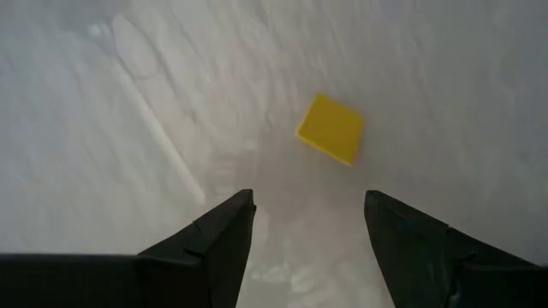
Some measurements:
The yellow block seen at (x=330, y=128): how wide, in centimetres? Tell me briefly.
The width across the yellow block seen at (x=330, y=128) works out to 3.4 centimetres.

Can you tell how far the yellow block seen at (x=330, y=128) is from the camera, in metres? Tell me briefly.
The range from the camera to the yellow block seen at (x=330, y=128) is 0.151 metres.

